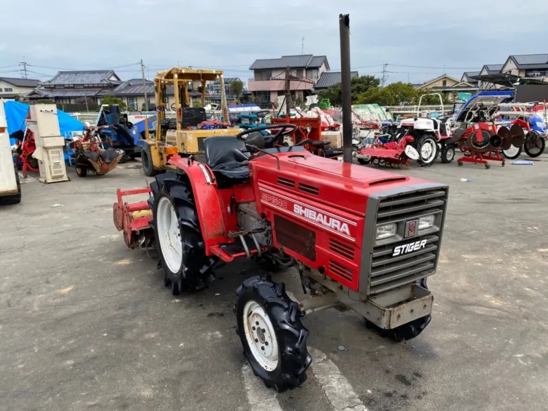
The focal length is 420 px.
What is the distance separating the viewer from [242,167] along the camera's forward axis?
3.48m

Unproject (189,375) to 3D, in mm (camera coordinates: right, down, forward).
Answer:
(-522, 1051, 2568)

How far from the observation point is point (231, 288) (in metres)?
3.77

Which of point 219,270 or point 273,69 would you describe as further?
point 273,69

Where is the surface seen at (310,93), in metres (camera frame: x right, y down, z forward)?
(3.77, -11.53, 42.84)

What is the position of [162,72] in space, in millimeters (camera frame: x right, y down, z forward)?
(-2397, -2837, 8906)

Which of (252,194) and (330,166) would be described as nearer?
(330,166)

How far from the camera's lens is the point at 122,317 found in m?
3.29

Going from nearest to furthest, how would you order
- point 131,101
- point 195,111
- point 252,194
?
point 252,194 → point 195,111 → point 131,101

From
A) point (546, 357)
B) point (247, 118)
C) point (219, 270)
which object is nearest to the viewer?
point (546, 357)

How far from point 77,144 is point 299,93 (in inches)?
1464

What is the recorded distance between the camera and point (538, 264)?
428 centimetres

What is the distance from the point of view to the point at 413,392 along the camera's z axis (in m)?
2.42

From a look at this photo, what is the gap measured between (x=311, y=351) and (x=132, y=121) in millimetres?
13501

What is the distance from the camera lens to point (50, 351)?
2.85 m

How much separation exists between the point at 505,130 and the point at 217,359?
1096 cm

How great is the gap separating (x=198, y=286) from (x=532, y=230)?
440 centimetres

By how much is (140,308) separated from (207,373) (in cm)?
110

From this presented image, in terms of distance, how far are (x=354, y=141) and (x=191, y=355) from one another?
10.3 meters

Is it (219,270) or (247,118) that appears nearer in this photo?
(219,270)

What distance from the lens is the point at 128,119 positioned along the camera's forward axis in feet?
47.0

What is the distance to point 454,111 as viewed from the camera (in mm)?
17719

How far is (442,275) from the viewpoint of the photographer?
158 inches
